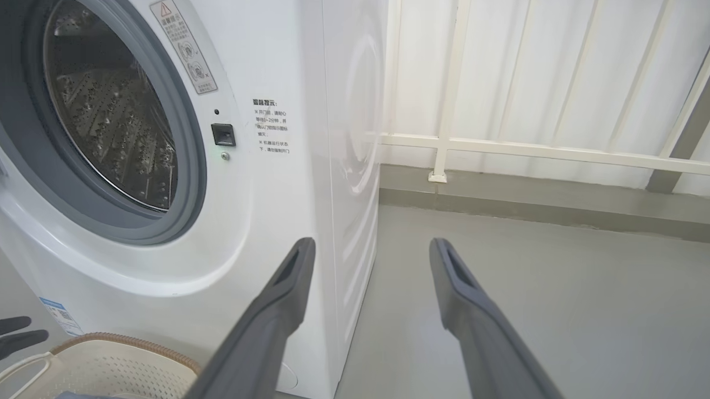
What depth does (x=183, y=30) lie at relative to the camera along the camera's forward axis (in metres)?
0.243

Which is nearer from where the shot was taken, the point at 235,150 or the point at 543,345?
the point at 235,150

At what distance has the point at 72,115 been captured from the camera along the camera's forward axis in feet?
1.542

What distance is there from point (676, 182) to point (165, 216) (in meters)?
1.645

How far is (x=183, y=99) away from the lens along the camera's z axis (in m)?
0.275

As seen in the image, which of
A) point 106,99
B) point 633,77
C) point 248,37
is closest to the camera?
point 248,37

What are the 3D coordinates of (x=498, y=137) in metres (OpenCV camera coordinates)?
(0.517, -0.224, 1.037)

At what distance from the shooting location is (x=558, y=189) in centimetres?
110.7

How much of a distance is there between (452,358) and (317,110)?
54.0 cm

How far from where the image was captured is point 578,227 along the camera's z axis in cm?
98.3

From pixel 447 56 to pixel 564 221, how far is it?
2.307 feet

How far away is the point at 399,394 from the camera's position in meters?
0.501

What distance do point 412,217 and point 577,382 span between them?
627mm

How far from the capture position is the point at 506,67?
945 millimetres

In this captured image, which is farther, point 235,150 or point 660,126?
point 660,126

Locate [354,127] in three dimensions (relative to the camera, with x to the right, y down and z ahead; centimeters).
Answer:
(-0.2, -9.7, 38.9)

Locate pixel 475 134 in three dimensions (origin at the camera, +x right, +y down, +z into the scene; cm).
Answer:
(44.2, -24.0, 106.7)

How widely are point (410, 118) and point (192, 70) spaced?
89.7 centimetres

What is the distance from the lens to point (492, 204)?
1.030m

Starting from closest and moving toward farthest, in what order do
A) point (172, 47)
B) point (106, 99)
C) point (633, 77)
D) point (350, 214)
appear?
1. point (172, 47)
2. point (350, 214)
3. point (106, 99)
4. point (633, 77)

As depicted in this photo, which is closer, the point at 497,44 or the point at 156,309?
the point at 156,309

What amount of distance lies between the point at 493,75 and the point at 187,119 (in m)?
0.989

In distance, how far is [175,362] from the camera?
0.421 m
